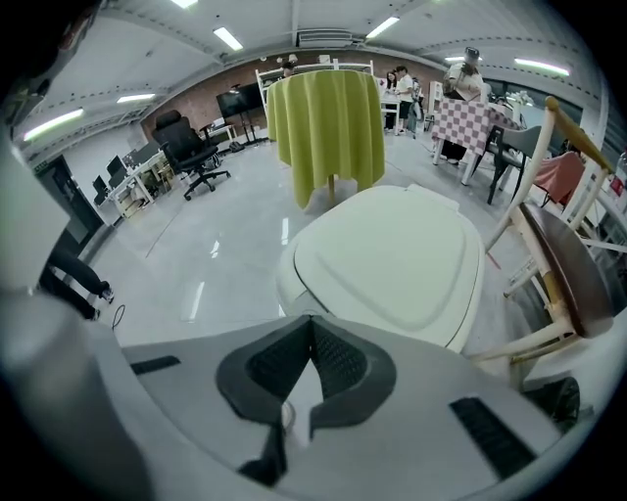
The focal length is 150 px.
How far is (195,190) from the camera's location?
5.796ft

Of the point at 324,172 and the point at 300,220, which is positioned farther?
the point at 300,220

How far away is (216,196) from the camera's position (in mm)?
1412

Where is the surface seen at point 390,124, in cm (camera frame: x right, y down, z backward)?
(205.8, -321.1, -297.8)

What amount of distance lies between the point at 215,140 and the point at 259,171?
3872 millimetres

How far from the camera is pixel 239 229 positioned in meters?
0.923

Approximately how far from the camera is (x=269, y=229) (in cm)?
87.4

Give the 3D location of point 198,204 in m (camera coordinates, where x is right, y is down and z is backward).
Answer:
(-1.252, -0.447, -1.350)

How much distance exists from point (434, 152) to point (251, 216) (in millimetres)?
2428

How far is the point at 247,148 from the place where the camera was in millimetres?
3512

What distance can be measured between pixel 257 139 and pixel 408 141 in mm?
4247

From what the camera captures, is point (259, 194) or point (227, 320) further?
point (259, 194)

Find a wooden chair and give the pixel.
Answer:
[558, 263]

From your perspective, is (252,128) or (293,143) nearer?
(293,143)

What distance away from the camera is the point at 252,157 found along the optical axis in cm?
245.3

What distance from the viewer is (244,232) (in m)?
0.894

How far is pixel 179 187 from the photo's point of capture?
2172 millimetres

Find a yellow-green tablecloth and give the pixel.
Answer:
(328, 117)

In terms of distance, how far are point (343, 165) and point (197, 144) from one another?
2166 mm
